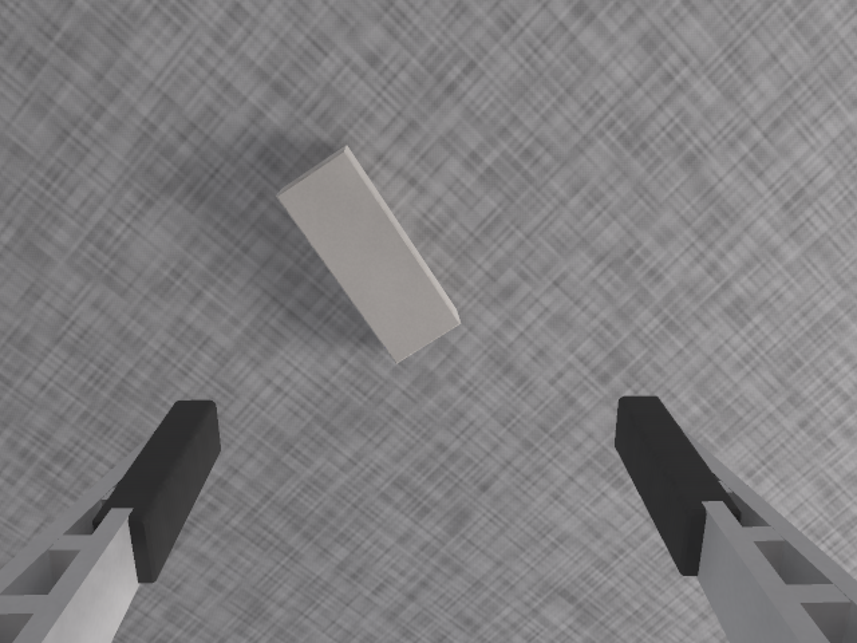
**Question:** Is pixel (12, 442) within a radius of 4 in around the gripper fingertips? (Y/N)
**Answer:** N

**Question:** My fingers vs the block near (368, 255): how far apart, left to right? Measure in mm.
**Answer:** 14 mm to the left

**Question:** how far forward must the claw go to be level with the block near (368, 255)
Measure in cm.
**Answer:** around 9.5 cm

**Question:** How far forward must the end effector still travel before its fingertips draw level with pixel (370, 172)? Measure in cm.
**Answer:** around 11.1 cm

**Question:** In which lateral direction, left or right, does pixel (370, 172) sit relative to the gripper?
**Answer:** left

